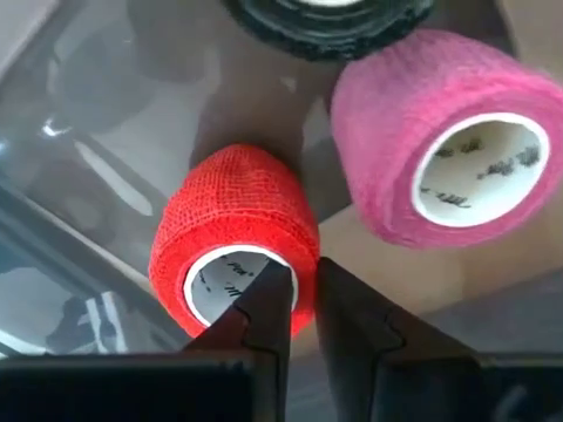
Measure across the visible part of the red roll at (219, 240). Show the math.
Real span ≈ 4.6 cm
Edges: (154, 241), (318, 239)
Span in pixels = sqrt((318 - 154)^2 + (241 - 239)^2) = 164 px
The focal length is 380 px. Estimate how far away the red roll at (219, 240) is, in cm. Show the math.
Depth = focal length * real span / span in pixels = 380 * 4.6 / 164 = 10.7 cm
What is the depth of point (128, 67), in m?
0.123
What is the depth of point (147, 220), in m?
0.167
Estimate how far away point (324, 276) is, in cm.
9.2
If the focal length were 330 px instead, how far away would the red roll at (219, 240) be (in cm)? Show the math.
Depth = focal length * real span / span in pixels = 330 * 4.6 / 164 = 9.3 cm
